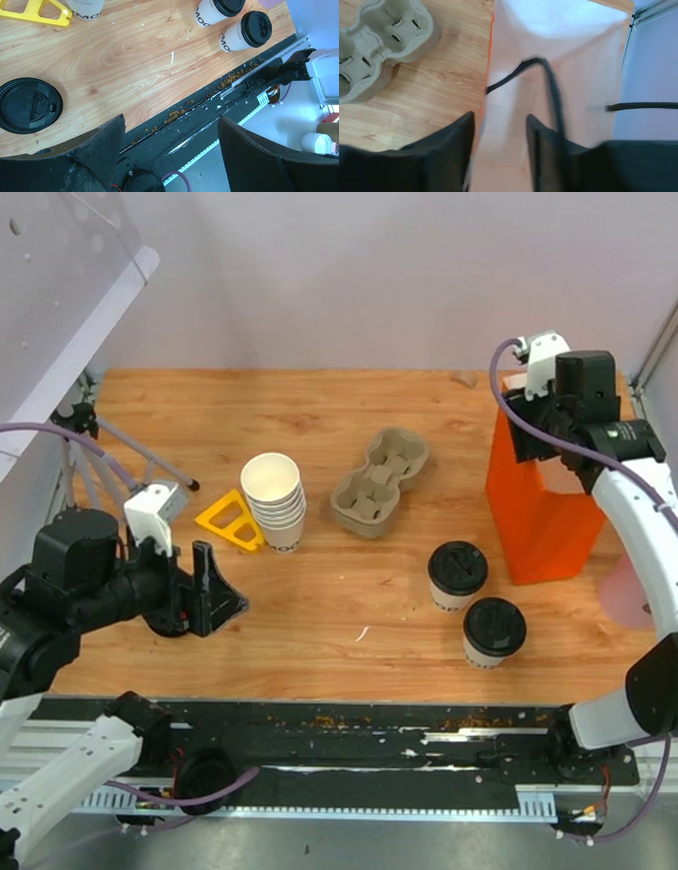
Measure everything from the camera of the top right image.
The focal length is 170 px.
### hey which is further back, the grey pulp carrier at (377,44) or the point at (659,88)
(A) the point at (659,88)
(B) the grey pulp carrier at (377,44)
A

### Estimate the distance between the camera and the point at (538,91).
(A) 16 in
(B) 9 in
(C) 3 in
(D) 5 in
A

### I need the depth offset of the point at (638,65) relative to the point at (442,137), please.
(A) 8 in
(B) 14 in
B

